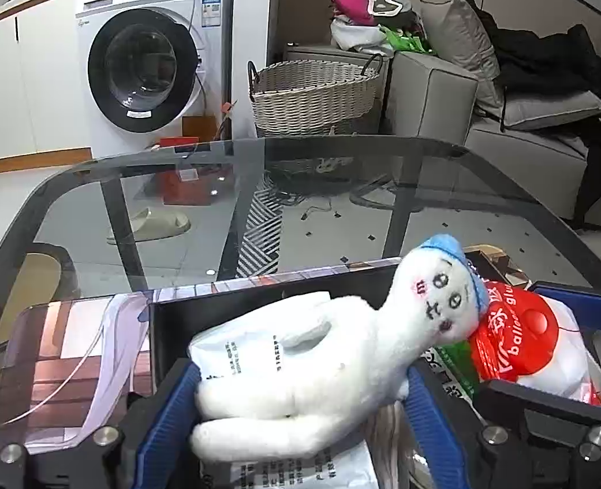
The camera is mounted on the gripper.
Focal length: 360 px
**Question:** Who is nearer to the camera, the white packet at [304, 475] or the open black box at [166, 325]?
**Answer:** the white packet

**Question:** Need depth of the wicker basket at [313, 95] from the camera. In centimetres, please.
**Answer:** 99.8 centimetres

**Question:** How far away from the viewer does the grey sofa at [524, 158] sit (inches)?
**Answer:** 43.9 inches

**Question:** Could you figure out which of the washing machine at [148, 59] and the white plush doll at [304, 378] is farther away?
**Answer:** the washing machine

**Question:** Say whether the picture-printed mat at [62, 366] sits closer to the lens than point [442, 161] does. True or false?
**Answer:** true

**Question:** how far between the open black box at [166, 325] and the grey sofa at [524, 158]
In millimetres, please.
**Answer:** 1372 millimetres

